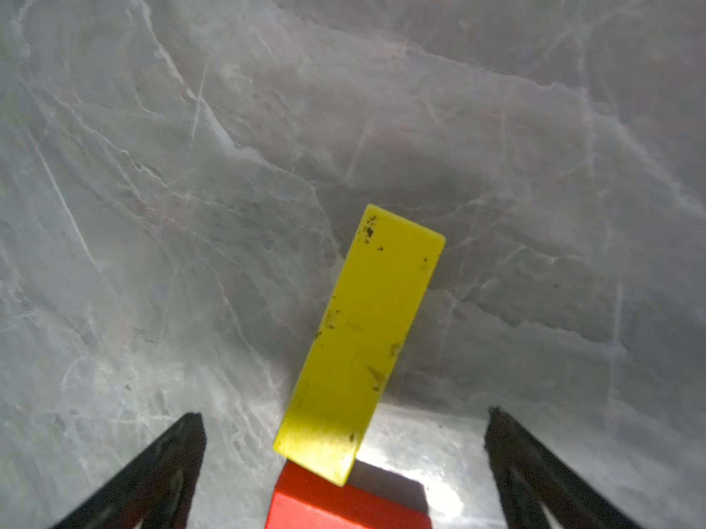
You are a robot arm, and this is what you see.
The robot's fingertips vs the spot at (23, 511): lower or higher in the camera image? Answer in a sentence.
The robot's fingertips are higher in the camera image.
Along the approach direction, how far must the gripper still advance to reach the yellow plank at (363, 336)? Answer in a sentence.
The axial distance from the jaws to the yellow plank at (363, 336) is 2.0 centimetres.
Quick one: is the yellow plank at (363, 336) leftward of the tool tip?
No.
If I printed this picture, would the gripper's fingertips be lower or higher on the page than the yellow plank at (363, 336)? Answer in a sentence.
In the picture, the gripper's fingertips appear lower than the yellow plank at (363, 336).
